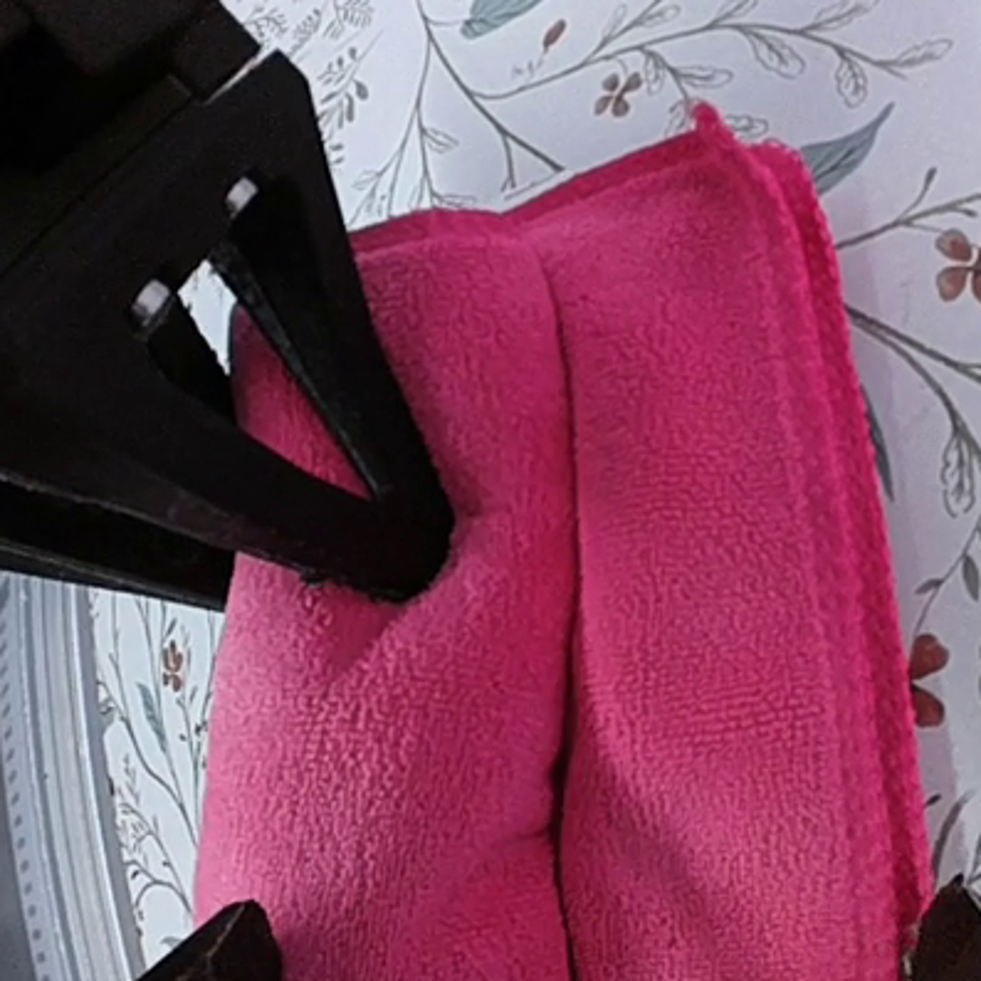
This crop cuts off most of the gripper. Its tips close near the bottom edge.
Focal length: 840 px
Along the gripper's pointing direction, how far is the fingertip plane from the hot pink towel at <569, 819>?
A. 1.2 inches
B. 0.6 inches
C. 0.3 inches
A.
